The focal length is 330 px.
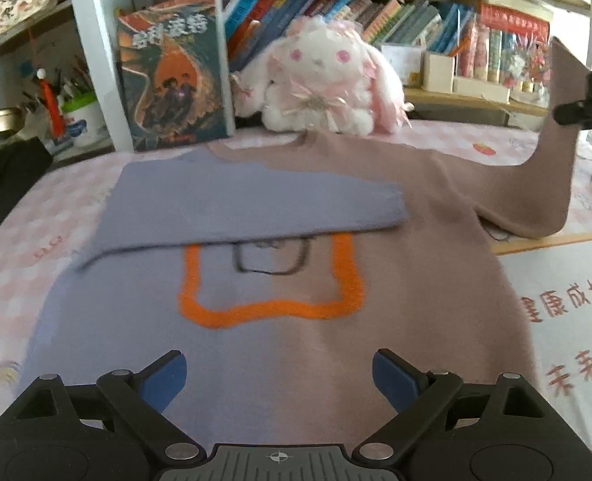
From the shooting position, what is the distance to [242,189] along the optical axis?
314 millimetres

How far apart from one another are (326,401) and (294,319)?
0.057 metres

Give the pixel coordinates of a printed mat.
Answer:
(577, 305)

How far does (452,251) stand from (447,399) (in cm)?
20.1

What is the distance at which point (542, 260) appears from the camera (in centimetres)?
25.1

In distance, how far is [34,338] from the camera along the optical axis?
0.204 meters

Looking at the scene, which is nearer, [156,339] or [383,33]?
[156,339]

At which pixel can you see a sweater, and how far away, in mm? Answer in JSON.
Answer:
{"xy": [368, 252], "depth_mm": 257}

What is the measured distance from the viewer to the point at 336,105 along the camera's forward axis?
16.39 inches

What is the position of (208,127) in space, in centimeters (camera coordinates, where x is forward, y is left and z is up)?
(44.1, 12.2, 16.2)

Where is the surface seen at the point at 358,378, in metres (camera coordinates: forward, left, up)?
(0.175, -0.036, -0.078)

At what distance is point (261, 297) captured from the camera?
0.221 m

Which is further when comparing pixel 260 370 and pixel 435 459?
pixel 260 370

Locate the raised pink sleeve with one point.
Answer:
(555, 159)

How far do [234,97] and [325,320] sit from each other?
1.269 feet

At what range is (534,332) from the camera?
19.5 centimetres

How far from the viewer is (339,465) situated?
5.2cm

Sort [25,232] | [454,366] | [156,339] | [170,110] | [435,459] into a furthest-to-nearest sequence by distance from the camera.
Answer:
[170,110] → [25,232] → [156,339] → [454,366] → [435,459]

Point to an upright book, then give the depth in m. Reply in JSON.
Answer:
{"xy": [175, 70], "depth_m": 0.408}

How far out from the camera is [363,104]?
0.420 m

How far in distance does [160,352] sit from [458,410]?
180 millimetres

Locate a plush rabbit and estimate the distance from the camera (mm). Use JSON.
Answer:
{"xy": [324, 88], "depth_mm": 409}
